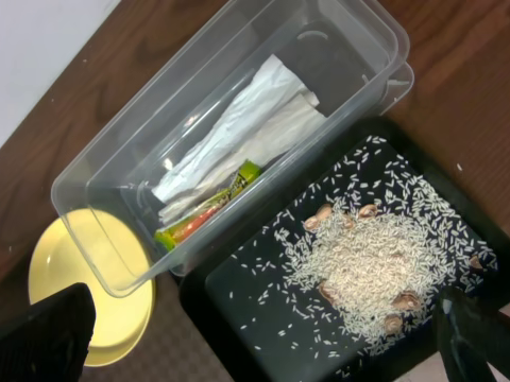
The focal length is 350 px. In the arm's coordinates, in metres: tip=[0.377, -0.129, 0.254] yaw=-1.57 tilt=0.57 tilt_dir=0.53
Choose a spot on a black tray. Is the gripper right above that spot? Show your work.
Black tray: pixel (277, 362)
Where the gripper would land: (341, 240)
Error right in the image ≈ -0.065 m
Error up in the image ≈ -0.128 m
Image right, in the arm's axes = (cos(yaw), sin(yaw)) = (cos(-1.57), sin(-1.57)) = (0.001, -1.000)
Image up, in the arm's axes = (-sin(yaw), cos(yaw)) = (1.000, 0.001)
Move = error right * image right + error up * image up = -0.065 * (0.001, -1.000) + (-0.128) * (1.000, 0.001) = (-0.128, 0.065) m
Target = tip + move = (0.377, -0.129) + (-0.128, 0.065) = (0.249, -0.064) m
Distance to move = sqrt((-0.128)^2 + 0.065^2) = 0.144 m
Lined up (within 0.02 m)? 0.144 >= 0.02, so no
